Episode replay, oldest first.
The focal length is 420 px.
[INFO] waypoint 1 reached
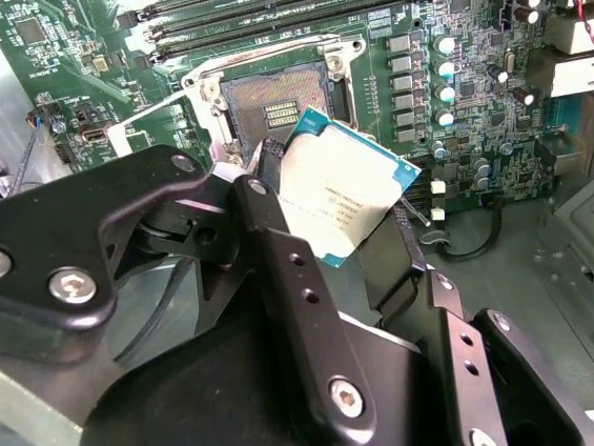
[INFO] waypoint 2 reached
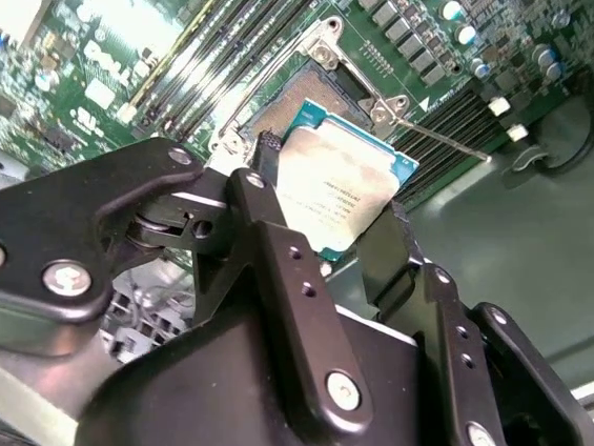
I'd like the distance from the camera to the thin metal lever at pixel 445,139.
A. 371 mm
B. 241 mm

B

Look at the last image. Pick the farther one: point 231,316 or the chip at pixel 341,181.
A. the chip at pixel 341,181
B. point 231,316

A

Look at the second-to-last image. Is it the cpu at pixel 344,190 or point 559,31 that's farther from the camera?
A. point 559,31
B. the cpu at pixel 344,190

A

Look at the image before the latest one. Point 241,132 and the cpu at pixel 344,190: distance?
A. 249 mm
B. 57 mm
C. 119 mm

C

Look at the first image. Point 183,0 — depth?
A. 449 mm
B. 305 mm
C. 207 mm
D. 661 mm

C

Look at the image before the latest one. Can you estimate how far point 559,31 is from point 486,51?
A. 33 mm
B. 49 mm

A

